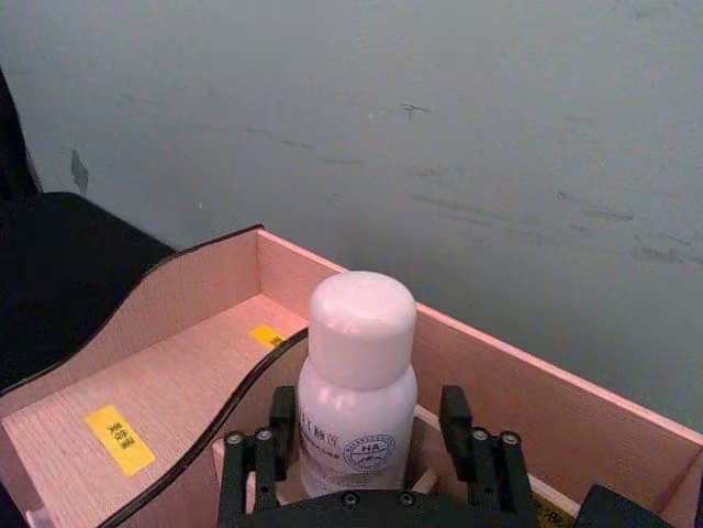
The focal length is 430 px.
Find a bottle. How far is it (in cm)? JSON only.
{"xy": [357, 384], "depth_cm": 13.8}
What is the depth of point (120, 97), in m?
0.53
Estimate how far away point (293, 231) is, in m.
0.42
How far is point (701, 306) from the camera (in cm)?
22.8
